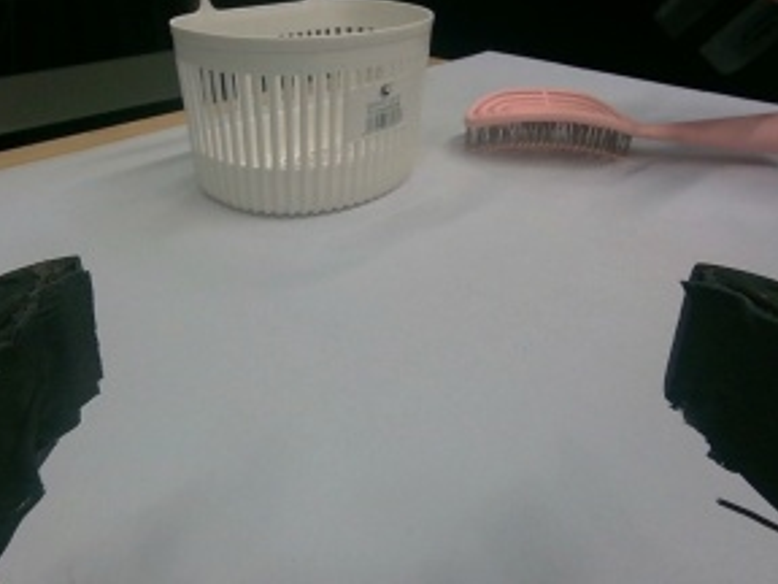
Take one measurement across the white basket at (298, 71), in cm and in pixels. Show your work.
Real size ≈ 13.8 cm
Edge pixels: (179, 75), (422, 75)
Size in the image = 422 − 179 = 243 px
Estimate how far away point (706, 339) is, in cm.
8.3
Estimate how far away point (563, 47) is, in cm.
114.3
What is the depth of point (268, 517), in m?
0.175
